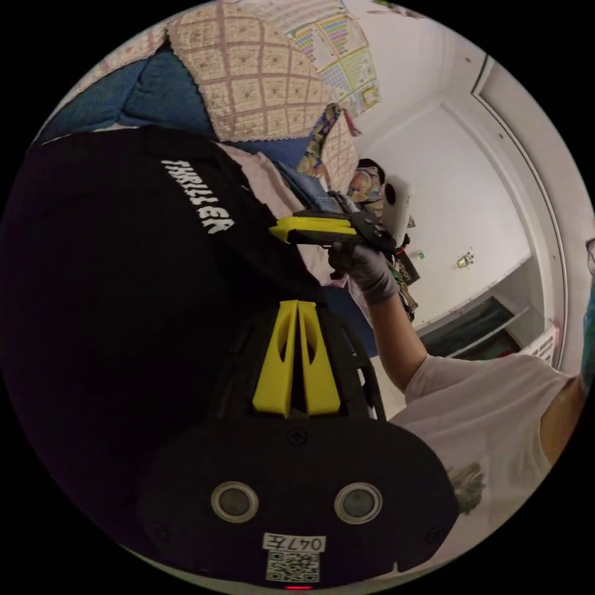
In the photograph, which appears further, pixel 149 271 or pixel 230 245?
pixel 230 245

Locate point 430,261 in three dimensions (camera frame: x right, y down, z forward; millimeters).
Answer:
(2499, -757, 2713)

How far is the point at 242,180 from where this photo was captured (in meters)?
0.566

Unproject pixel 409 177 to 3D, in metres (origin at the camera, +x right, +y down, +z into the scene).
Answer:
(1.979, -2.213, 2.258)

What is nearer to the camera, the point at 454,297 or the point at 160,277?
the point at 160,277

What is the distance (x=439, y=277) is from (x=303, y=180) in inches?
130.09

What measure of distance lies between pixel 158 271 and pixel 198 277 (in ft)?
0.252

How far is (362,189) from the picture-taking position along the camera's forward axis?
91.97 inches

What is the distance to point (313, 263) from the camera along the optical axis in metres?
0.704

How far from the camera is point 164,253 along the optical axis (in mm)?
253

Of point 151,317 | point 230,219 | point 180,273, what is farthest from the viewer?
point 230,219

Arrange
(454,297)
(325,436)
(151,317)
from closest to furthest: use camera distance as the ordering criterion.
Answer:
(325,436) < (151,317) < (454,297)

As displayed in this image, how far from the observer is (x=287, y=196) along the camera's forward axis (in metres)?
0.784

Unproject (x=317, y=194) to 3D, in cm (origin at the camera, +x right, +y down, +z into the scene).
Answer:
(10.5, -62.6, 91.0)

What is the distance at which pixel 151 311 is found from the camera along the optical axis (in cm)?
21.0

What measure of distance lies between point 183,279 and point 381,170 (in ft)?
11.514

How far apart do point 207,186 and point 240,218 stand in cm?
14.8

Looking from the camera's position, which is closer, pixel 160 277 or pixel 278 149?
pixel 160 277

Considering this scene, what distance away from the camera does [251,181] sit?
0.646 m

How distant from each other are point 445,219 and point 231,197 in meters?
3.582

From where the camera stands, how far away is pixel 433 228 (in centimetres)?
244.6

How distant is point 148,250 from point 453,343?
5.555m

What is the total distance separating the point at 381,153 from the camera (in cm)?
224.3
